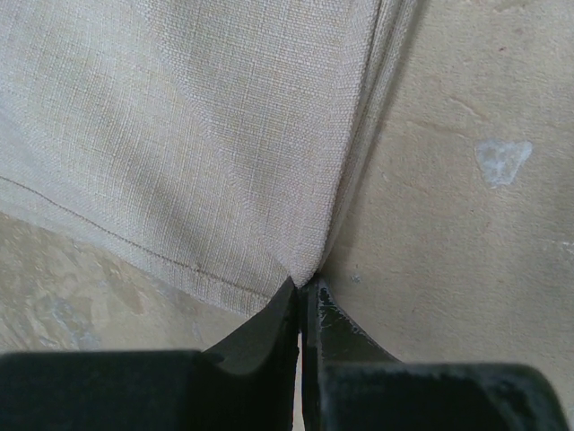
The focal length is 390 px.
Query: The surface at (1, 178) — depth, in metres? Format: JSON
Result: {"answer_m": 0.183}
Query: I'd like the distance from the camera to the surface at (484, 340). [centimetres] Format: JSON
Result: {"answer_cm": 13.7}
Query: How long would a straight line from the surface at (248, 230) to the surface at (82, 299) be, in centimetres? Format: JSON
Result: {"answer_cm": 9.5}
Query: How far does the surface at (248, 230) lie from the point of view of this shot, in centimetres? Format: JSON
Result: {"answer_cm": 15.2}
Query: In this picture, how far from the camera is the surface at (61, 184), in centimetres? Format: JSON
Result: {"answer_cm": 17.2}
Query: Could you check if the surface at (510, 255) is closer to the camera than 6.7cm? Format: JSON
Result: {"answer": false}
